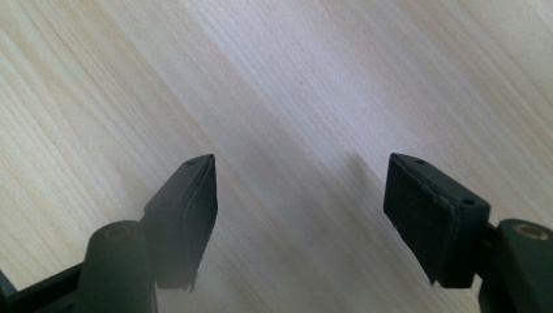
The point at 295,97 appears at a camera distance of 124 millimetres.
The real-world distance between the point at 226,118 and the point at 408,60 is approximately 84 millimetres.
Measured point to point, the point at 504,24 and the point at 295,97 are 95 millimetres apart.
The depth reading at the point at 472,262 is 69 millimetres.
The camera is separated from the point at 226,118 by 125 millimetres.
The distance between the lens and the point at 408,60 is 123 millimetres.
